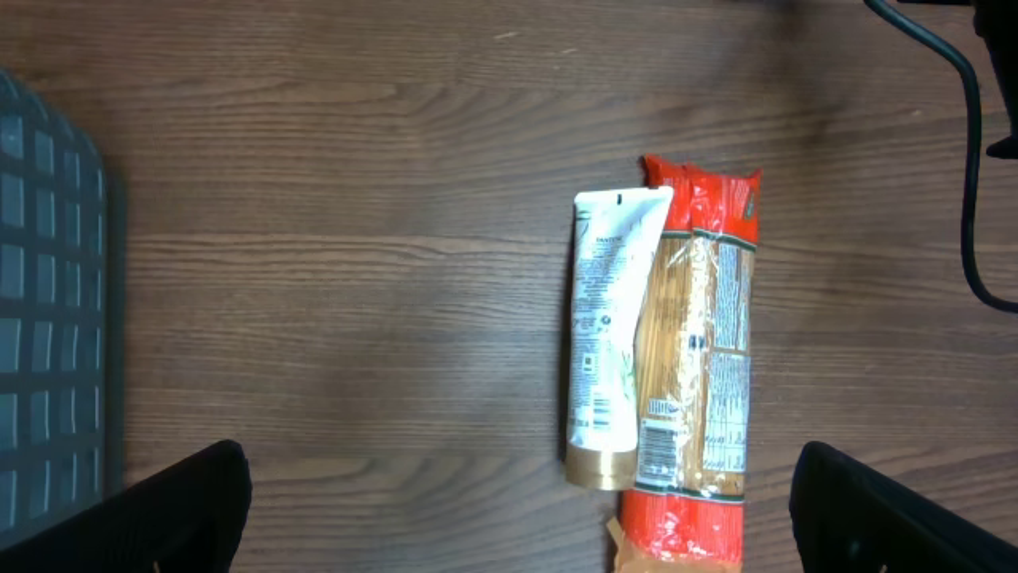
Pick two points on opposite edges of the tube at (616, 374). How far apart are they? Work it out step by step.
Actual size ≈ 20.8 cm
Edge pixels: (613, 489), (623, 190)
Size in the image = √((623 − 613)² + (489 − 190)²) = 299 px
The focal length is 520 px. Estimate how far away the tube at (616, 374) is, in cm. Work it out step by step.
Depth = focal length × actual size ÷ size in the image = 520 × 20.8 ÷ 299 = 36.2 cm
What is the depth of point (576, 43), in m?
0.422
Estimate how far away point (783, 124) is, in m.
0.429
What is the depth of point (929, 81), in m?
0.448
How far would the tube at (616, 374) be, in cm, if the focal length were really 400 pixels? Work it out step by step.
Depth = focal length × actual size ÷ size in the image = 400 × 20.8 ÷ 299 = 27.8 cm
